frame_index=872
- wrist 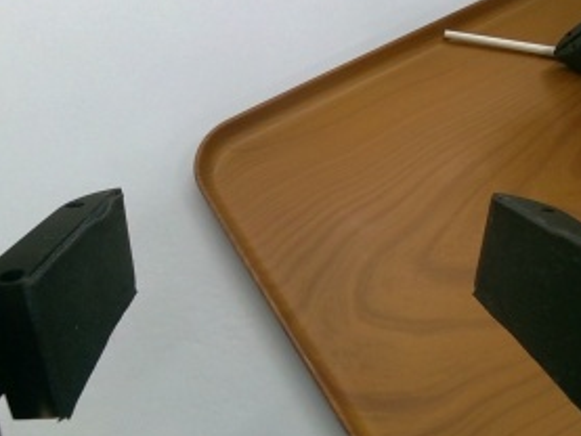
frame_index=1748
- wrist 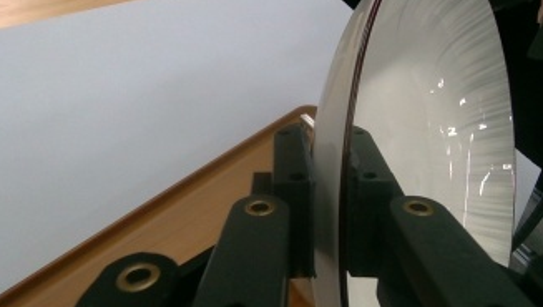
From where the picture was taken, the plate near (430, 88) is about seven inches away.
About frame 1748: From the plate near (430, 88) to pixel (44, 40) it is fourteen inches.
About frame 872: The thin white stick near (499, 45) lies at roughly twelve inches from the camera.
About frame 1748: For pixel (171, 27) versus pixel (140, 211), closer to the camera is pixel (140, 211).
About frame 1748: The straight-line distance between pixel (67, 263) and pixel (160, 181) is four inches.
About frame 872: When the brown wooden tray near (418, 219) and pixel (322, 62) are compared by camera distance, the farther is pixel (322, 62).
